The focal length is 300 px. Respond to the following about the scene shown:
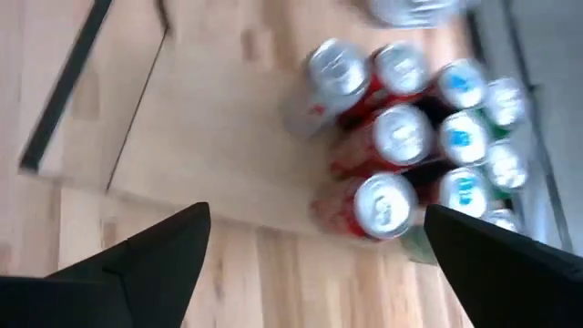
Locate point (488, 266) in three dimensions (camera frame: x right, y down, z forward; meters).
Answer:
(0.050, 0.027, 0.076)

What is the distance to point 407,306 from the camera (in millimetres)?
411

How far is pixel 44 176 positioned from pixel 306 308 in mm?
347

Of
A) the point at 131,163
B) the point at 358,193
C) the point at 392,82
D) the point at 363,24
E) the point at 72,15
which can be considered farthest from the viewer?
the point at 363,24

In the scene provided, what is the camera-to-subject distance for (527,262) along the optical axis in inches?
2.59

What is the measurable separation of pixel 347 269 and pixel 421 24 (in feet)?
1.389

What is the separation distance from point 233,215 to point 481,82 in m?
0.289

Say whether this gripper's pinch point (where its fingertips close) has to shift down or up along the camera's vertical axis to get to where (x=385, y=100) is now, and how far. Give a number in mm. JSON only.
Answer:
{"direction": "up", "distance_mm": 80}

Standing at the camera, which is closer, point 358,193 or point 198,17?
point 358,193

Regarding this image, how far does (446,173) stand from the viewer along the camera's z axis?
25.7 centimetres

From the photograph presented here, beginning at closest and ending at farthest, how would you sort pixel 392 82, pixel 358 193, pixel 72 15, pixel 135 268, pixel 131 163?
1. pixel 135 268
2. pixel 358 193
3. pixel 392 82
4. pixel 131 163
5. pixel 72 15

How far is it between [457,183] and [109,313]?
0.864ft

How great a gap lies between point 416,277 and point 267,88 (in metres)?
0.335

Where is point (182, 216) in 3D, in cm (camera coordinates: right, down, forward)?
(-3.5, 1.6, 8.9)

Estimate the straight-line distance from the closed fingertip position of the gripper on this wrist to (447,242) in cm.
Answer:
4.1

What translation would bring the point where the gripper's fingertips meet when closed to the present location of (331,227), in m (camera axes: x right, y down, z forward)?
(0.028, 0.053, 0.229)

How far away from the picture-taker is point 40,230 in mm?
321

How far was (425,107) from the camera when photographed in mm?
294

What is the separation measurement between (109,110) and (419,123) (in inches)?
13.99

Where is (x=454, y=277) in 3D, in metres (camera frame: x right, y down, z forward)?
(0.049, 0.035, 0.091)

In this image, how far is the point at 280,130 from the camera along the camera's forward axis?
36.7cm

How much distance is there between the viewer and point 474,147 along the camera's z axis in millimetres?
265

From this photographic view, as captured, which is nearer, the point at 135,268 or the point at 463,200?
the point at 135,268

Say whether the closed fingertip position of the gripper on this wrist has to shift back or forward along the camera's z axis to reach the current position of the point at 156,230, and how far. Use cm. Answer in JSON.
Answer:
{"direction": "back", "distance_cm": 3.1}

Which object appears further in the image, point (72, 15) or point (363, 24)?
point (363, 24)

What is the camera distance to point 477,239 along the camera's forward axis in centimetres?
8.0

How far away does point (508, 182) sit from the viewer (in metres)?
0.280
